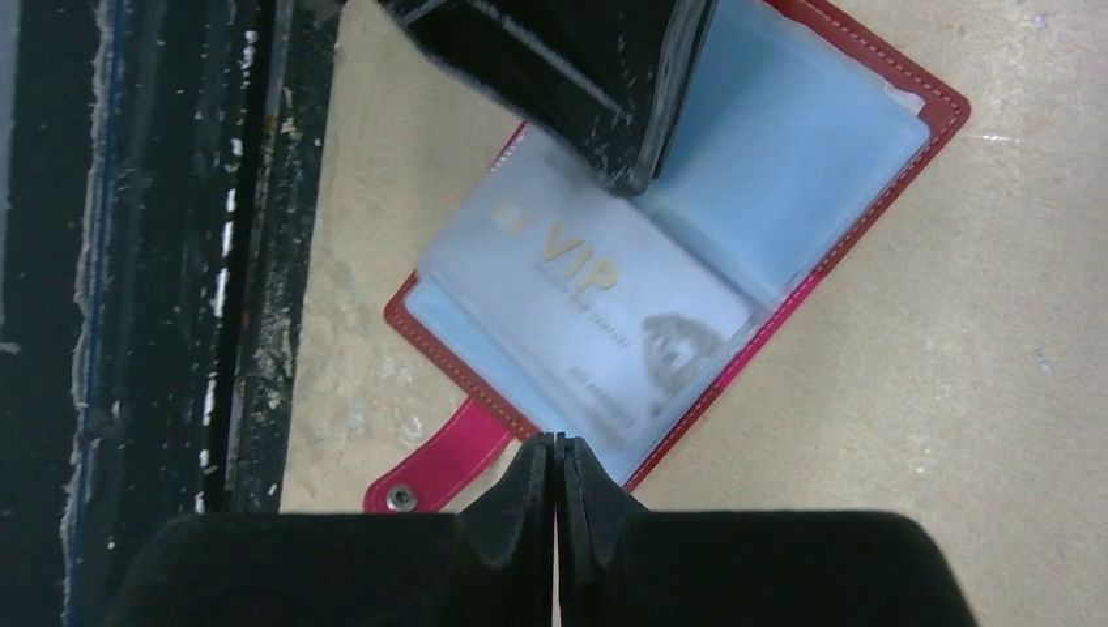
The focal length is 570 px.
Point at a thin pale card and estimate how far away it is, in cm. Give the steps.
Location: (617, 320)
Edge pixels: (469, 201), (691, 387)
Apparent size = sqrt((691 - 469)^2 + (387 - 201)^2) = 290 px
Real size: about 9.1 cm
Distance = focal length * real size / apparent size = 570 * 9.1 / 290 = 17.9 cm
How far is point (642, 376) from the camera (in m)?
0.17
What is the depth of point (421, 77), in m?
0.20
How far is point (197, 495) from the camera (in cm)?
23.5
